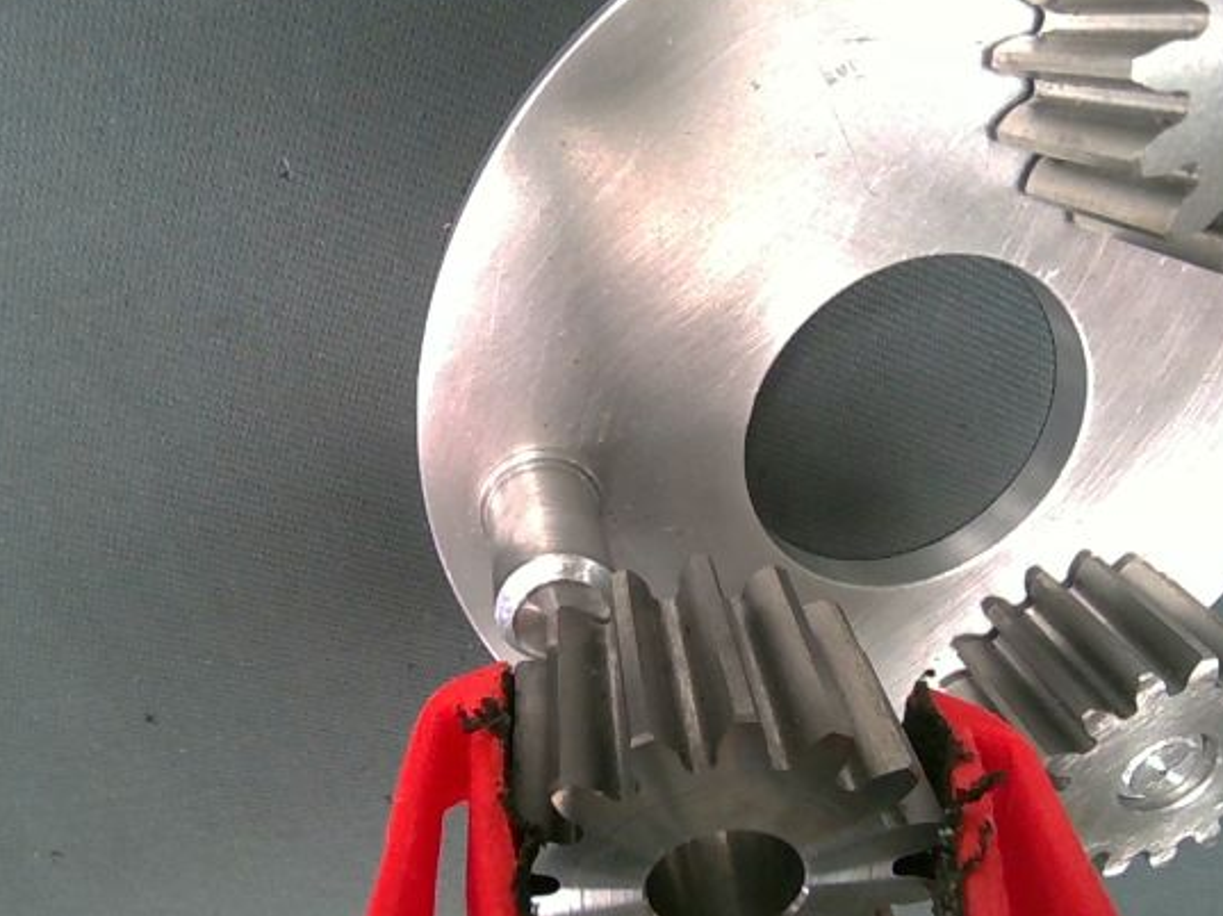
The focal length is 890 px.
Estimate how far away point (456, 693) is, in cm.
8.9
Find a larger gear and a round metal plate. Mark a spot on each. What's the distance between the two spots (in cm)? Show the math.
Larger gear: at (713, 739), depth ≈ 7.7 cm
Round metal plate: at (759, 135), depth ≈ 10.3 cm
Offset in the image plane ≈ 6.3 cm
Depth offset = 10.3 - 7.7 = 2.6 cm
Straight-line distance = √(offset in the image plane² + depth offset²) = √(6.3² + 2.6²) = 6.8 cm
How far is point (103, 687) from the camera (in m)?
0.136
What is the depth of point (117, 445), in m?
0.119
